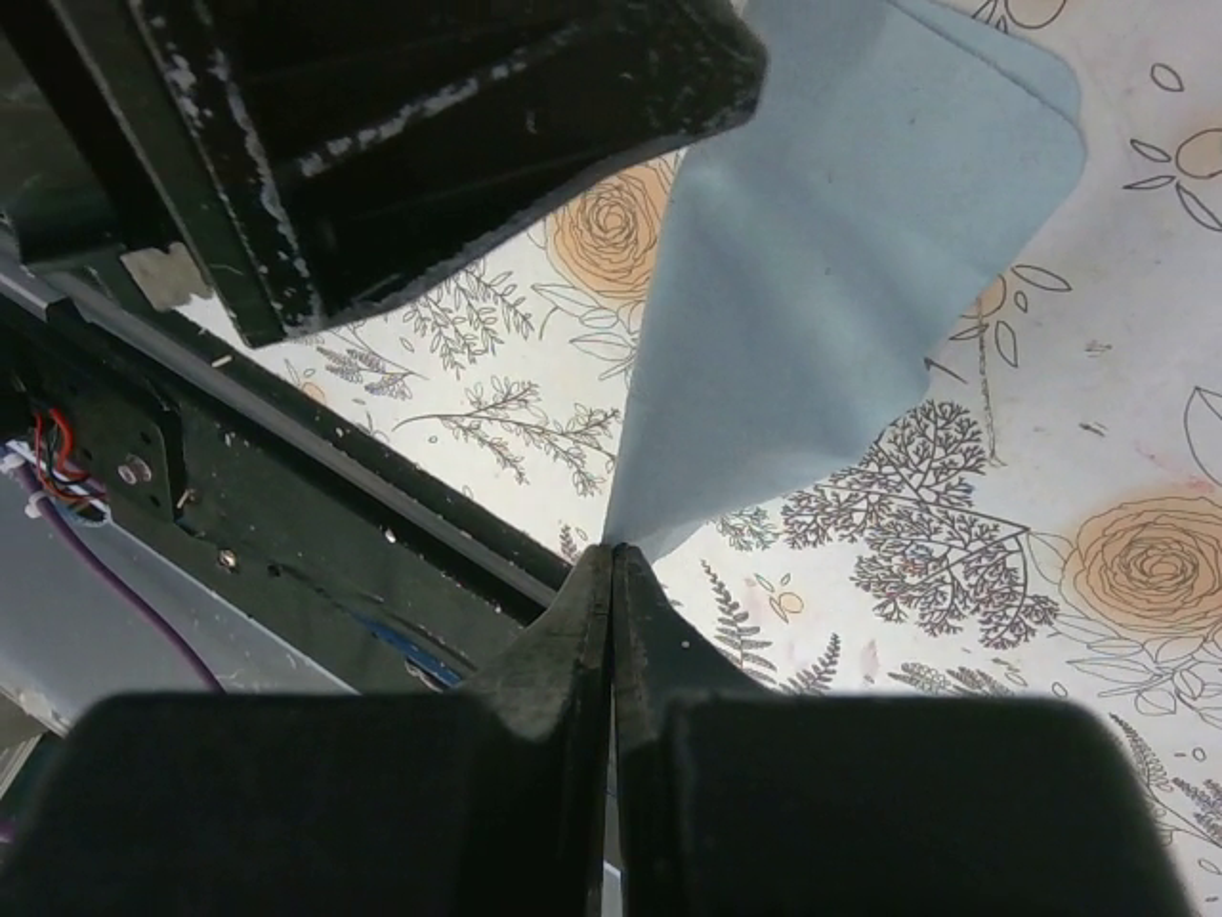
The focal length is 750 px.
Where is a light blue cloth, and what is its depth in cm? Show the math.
Location: (833, 230)
Edges: (664, 227), (938, 343)
Size in pixels = √((938 − 664)² + (343 − 227)²) = 298 px
True size ≈ 6.4 cm
Distance = focal length × true size ÷ size in pixels = 750 × 6.4 ÷ 298 = 16.1 cm
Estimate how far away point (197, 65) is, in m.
0.065
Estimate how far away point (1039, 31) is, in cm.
12.5
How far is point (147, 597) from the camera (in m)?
0.414
